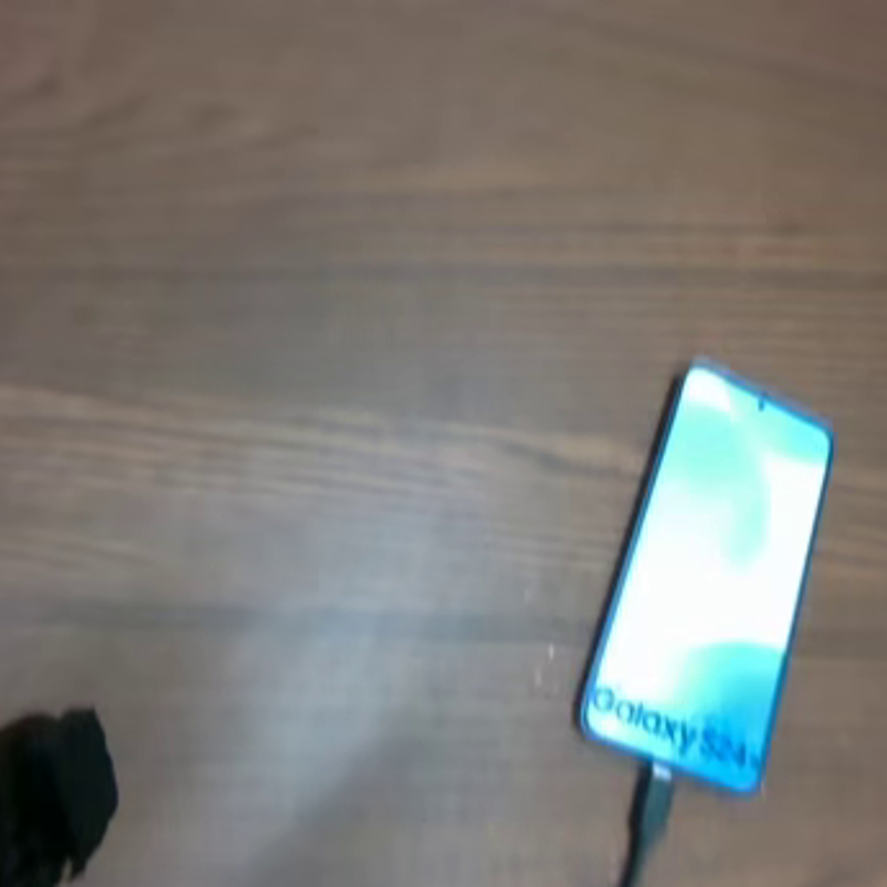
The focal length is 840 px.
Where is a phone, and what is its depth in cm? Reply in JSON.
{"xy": [685, 677], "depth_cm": 30.9}
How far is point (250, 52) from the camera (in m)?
0.334
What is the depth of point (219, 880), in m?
0.256
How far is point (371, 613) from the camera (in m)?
0.291
